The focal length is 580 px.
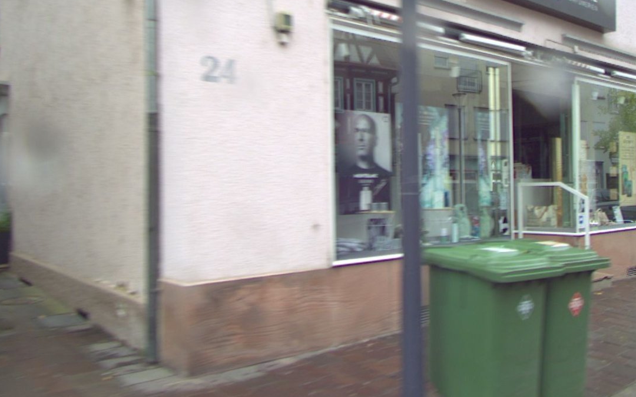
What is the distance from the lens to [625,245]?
8876mm

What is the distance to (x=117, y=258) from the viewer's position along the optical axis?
5718 millimetres

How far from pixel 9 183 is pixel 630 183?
10.6 m

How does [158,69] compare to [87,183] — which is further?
[87,183]

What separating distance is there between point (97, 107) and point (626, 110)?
8898 mm

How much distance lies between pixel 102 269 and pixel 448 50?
14.4 ft

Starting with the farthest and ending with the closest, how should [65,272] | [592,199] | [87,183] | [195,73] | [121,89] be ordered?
[592,199] > [65,272] > [87,183] > [121,89] > [195,73]

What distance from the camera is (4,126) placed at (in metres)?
9.78

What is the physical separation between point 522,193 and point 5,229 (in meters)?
8.20

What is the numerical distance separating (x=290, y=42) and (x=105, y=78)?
207 cm

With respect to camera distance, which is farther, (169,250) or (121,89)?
(121,89)

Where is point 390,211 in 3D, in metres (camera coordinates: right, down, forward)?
(0.90, 0.15, 7.29)

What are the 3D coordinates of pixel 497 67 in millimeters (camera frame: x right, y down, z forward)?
(2323, -1632, 7521)

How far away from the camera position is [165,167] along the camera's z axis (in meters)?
4.78

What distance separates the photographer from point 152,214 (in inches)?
188

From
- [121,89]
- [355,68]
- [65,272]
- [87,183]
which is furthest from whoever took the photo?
[355,68]

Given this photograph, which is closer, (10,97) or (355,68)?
(355,68)

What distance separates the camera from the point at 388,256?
5772 mm

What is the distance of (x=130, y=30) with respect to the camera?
5.35 meters

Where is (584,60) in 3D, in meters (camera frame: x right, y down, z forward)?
(3.78, -1.89, 8.24)

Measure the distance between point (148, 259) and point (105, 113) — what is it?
6.24 ft

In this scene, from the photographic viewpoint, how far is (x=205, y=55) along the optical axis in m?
4.58

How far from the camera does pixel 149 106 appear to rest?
478 centimetres
